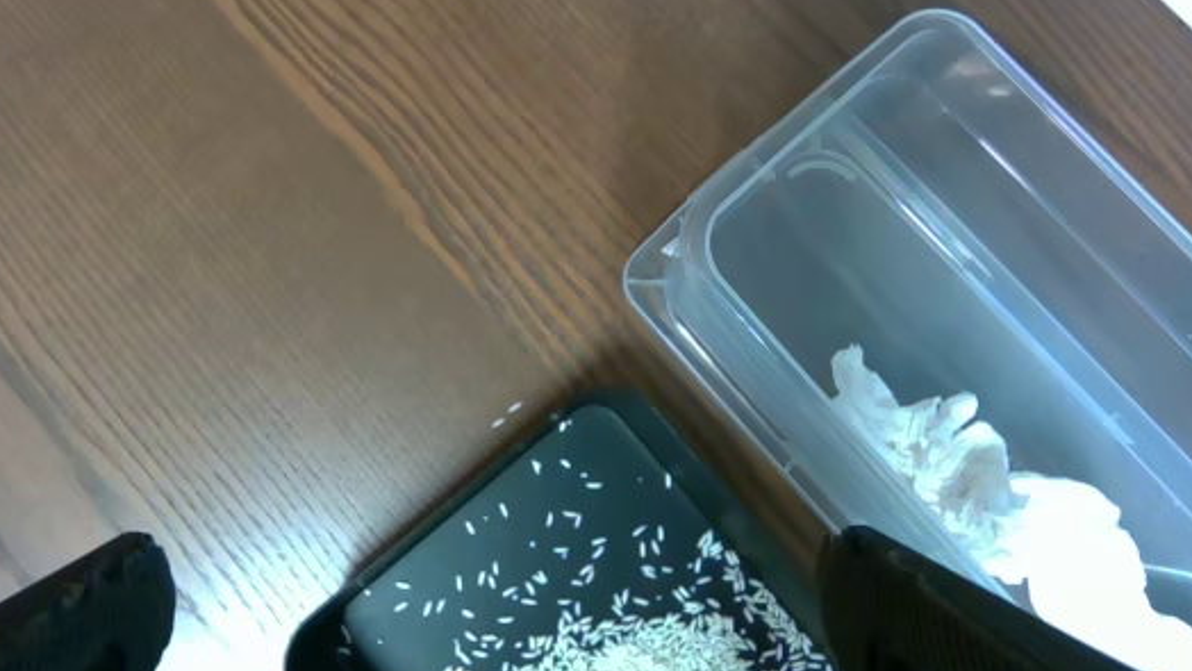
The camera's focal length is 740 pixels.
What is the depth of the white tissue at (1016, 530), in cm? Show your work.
Real size ~ 4.9 cm
Opposite edges: (986, 567), (1061, 478)
Size in the image = sqrt((1061 - 986)**2 + (567 - 478)**2) = 116 px
Distance from the camera = focal length * real size / size in the image = 740 * 4.9 / 116 = 31.3 cm
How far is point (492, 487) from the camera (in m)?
0.339
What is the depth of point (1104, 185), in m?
0.357
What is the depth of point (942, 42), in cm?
36.6
